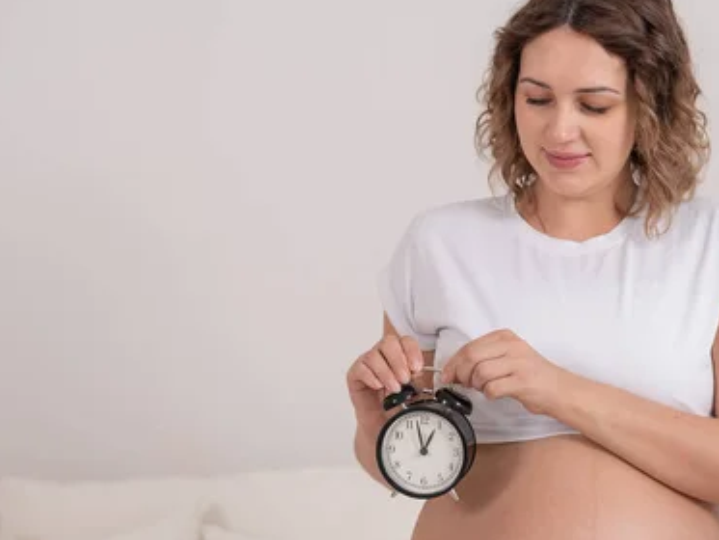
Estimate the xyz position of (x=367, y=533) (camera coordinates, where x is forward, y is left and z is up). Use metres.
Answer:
(2.96, -0.02, -0.59)

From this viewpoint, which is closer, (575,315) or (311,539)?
(575,315)

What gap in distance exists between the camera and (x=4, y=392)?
3.30 meters

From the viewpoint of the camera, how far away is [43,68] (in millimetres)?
3174

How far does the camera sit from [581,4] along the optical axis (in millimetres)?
1734

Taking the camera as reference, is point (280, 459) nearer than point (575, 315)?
No

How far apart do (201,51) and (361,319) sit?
0.75m

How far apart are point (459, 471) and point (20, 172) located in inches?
73.6

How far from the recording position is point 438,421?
1651 mm

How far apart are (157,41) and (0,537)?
1.22 m

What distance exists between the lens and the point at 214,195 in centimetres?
320

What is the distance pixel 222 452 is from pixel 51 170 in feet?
2.69

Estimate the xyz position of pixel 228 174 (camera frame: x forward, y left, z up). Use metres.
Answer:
(3.20, 0.32, 0.23)

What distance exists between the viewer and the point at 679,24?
5.88 feet

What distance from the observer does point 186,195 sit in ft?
10.5

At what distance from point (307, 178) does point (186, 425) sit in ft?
2.29

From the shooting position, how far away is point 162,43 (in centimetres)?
317

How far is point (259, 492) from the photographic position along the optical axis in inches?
119

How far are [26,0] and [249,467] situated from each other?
4.16 feet

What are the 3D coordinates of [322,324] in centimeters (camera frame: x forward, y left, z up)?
(326, 9, -14)

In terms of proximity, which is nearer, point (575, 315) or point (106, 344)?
point (575, 315)
